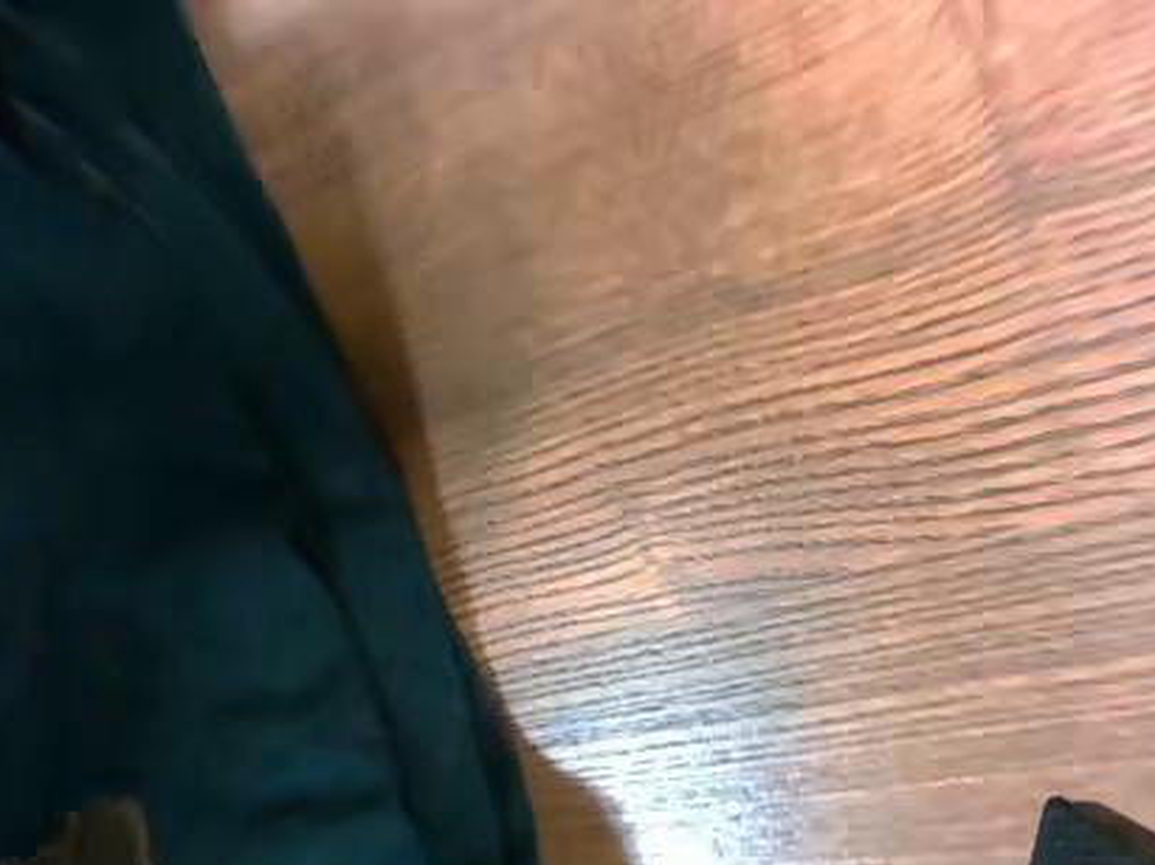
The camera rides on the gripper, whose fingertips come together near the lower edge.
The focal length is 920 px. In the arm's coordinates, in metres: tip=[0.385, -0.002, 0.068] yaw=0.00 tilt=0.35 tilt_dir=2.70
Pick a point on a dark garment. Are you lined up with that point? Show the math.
Dark garment: pixel (88, 564)
Where the gripper would land: (752, 580)
Offset right in the image ≈ -0.149 m
Offset up in the image ≈ -0.012 m
Image right, in the arm's axes = (cos(yaw), sin(yaw)) = (cos(0.00), sin(0.00)) = (1.000, 0.000)
Image up, in the arm's axes = (-sin(yaw), cos(yaw)) = (0.000, 1.000)
Move = offset right · image right + offset up · image up = -0.149 · (1.000, 0.000) + (-0.012) · (0.000, 1.000) = (-0.149, -0.012) m
Target = tip + move = (0.385, -0.002) + (-0.149, -0.012) = (0.236, -0.014) m
Distance to move = √((-0.149)² + (-0.012)²) = 0.149 m
Lined up (within 0.02 m)? 0.149 ≥ 0.02, so no
